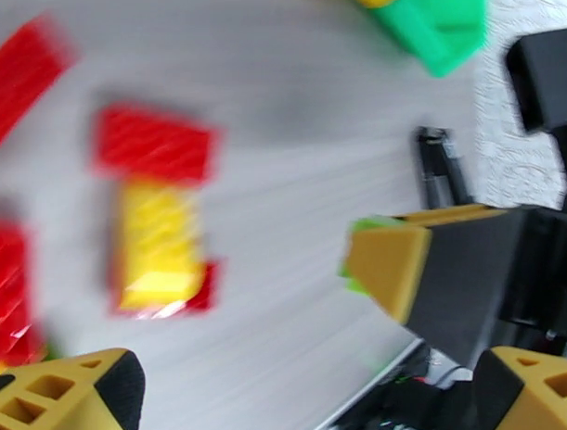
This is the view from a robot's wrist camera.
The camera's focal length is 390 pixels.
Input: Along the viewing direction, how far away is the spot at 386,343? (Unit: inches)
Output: around 16.2 inches
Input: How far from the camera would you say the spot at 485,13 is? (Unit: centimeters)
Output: around 31.9 centimeters
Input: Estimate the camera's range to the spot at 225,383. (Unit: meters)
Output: around 0.255 meters
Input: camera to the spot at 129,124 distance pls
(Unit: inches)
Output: around 6.6 inches
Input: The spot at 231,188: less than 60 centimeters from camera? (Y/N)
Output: Y
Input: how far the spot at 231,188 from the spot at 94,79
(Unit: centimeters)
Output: around 10.7 centimeters
